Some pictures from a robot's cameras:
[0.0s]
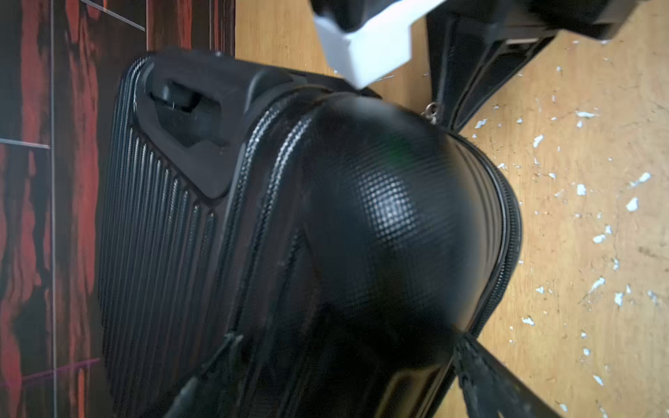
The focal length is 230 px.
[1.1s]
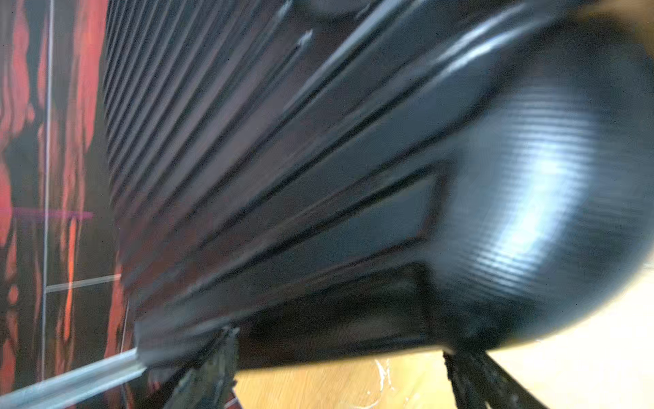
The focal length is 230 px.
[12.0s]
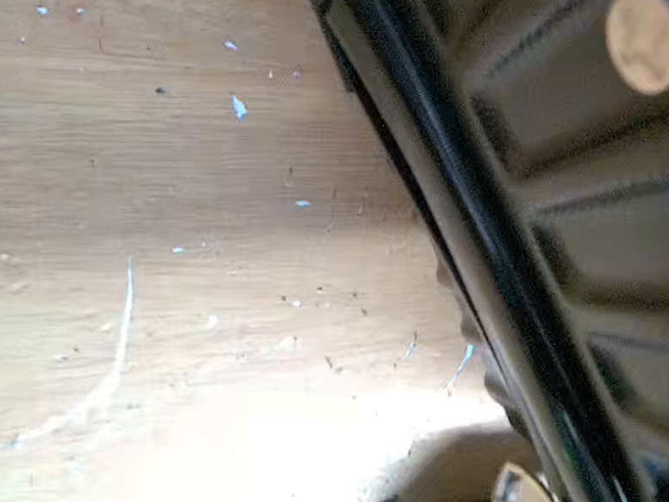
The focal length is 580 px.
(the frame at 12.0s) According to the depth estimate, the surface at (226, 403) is 21.7 centimetres from the camera.
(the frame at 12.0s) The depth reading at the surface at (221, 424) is 21.7 centimetres.
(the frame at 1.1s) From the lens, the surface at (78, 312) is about 43.4 centimetres away.
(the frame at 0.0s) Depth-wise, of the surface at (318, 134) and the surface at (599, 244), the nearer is the surface at (318, 134).
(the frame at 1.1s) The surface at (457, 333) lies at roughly 8.3 centimetres from the camera.
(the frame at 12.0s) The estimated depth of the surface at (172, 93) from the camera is 21.5 centimetres.
